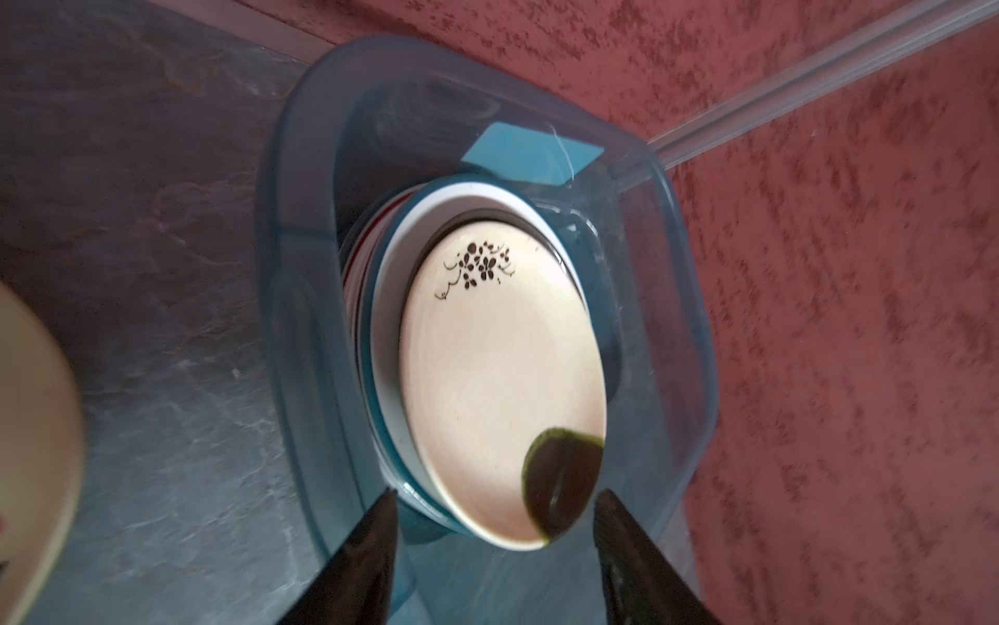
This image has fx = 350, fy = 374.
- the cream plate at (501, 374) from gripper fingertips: 10 cm
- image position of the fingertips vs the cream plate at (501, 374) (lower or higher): lower
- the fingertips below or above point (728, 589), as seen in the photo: above
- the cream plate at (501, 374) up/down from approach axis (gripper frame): 3 cm down
